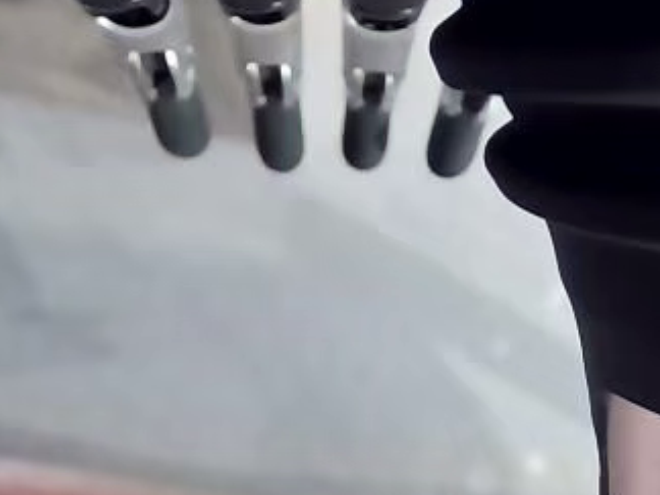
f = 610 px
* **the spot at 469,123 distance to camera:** 0.242 m
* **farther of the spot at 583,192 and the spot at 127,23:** The spot at 127,23
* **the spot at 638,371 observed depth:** 0.069 m
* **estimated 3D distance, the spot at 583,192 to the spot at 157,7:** 0.104 m
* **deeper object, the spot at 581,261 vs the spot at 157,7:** The spot at 157,7
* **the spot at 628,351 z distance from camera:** 0.069 m
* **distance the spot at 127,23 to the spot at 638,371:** 0.122 m
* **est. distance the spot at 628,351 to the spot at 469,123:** 0.184 m
